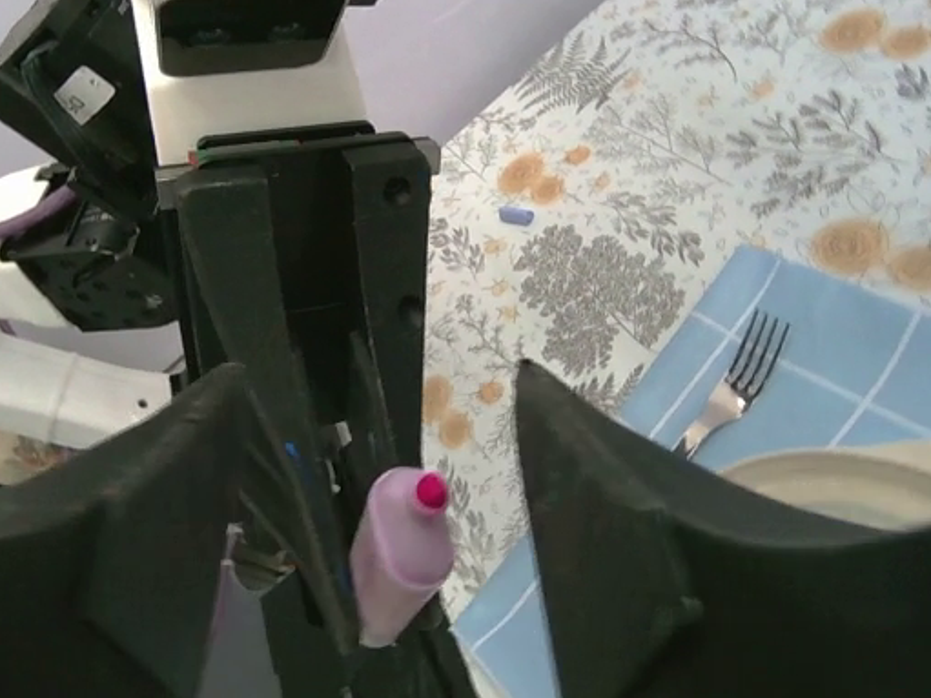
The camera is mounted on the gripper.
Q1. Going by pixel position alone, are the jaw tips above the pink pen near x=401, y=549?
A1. Yes

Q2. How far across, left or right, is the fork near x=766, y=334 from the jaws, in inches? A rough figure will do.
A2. 9 inches to the right

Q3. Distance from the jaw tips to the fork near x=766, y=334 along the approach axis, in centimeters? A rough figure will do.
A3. Around 17 centimeters

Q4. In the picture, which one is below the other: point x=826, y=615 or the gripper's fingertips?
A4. Point x=826, y=615

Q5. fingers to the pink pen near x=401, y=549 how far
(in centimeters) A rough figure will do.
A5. Around 3 centimeters

